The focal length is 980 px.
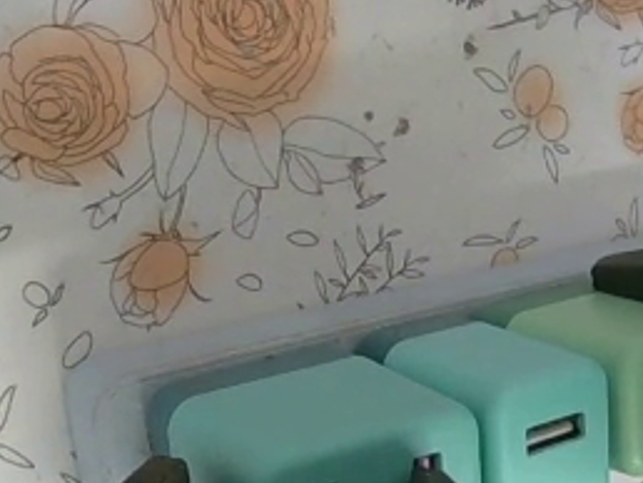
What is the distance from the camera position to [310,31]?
0.701 feet

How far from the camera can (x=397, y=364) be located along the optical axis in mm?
176

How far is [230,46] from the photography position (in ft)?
0.673

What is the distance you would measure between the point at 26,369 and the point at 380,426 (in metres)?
0.080

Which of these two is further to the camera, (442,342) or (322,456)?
(442,342)

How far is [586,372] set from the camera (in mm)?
163

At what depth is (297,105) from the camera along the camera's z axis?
0.214 metres

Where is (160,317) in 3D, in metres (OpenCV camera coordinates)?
(-0.034, 0.016, 0.202)

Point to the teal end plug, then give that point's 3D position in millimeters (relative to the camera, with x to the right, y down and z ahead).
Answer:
(310, 474), at (-2, 34, 138)

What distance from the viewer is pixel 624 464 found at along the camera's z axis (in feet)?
0.560

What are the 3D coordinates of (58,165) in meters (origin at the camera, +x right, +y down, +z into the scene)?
(-0.051, -0.014, 0.189)

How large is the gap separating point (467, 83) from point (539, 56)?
0.023 m

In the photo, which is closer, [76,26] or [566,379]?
[566,379]

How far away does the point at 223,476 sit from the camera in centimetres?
14.1

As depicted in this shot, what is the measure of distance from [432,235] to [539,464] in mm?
85

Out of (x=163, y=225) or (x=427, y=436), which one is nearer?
(x=427, y=436)

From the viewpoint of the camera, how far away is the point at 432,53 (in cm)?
22.9
